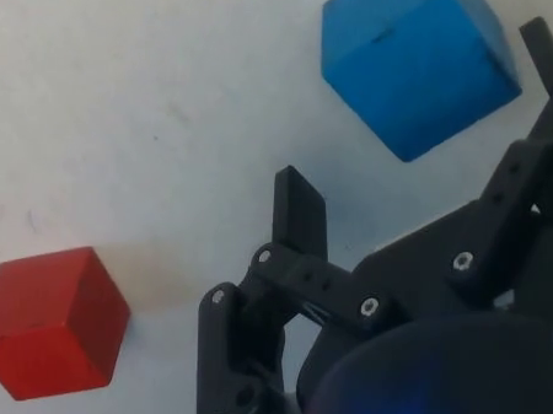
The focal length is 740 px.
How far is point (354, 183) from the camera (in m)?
0.342
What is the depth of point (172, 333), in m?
0.413
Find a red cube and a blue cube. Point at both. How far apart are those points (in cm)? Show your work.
Red cube: at (49, 322), depth ≈ 33.5 cm
Blue cube: at (415, 52), depth ≈ 24.2 cm
Difference across the image ≈ 18.2 cm
Depth difference = 33.5 − 24.2 = 9.3 cm
Straight-line distance = √(difference across the image² + depth difference²) = √(18.2² + 9.3²) = 20.4 cm
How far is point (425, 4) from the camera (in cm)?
23.3
